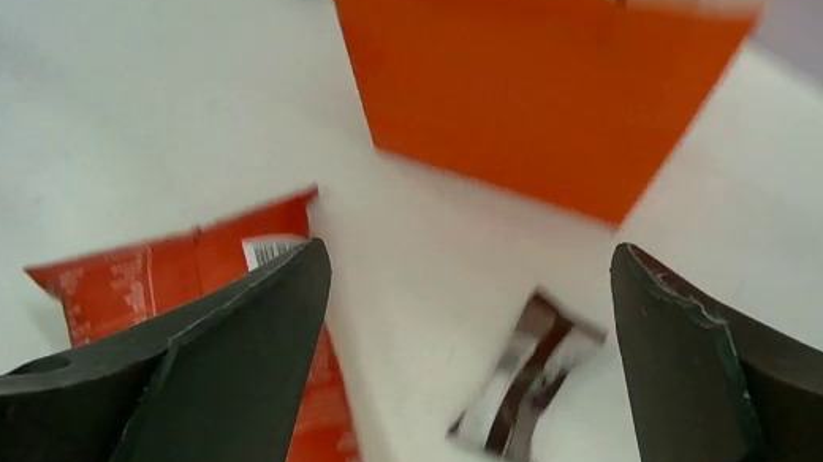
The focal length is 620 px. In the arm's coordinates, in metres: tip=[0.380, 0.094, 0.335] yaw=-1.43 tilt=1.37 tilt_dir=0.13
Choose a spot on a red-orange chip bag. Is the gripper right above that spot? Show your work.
Red-orange chip bag: at (109, 290)
Going straight down, the gripper lands at: (456, 419)
Offset right in the picture ≈ -0.210 m
Offset up in the picture ≈ 0.059 m
Picture right, in the arm's axes = (cos(yaw), sin(yaw)) = (cos(-1.43), sin(-1.43)) = (0.140, -0.990)
Picture up, in the arm's axes = (-sin(yaw), cos(yaw)) = (0.990, 0.140)
Move = offset right · picture right + offset up · picture up = -0.210 · (0.140, -0.990) + 0.059 · (0.990, 0.140) = (0.029, 0.216) m
Target = tip + move = (0.380, 0.094) + (0.029, 0.216) = (0.409, 0.310) m
Length of the move = √(0.029² + 0.216²) = 0.218 m
Lined up (within 0.02 m)? 0.218 ≥ 0.02, so no
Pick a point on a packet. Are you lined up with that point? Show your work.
Packet: at (549, 344)
Going straight down, the gripper lands at: (456, 419)
Offset right in the picture ≈ 0.063 m
Offset up in the picture ≈ 0.049 m
Picture right, in the arm's axes = (cos(yaw), sin(yaw)) = (cos(-1.43), sin(-1.43)) = (0.140, -0.990)
Picture up, in the arm's axes = (-sin(yaw), cos(yaw)) = (0.990, 0.140)
Move = offset right · picture right + offset up · picture up = 0.063 · (0.140, -0.990) + 0.049 · (0.990, 0.140) = (0.057, -0.056) m
Target = tip + move = (0.380, 0.094) + (0.057, -0.056) = (0.437, 0.038) m
Length of the move = √(0.057² + (-0.056)²) = 0.080 m
Lined up (within 0.02 m)? 0.080 ≥ 0.02, so no
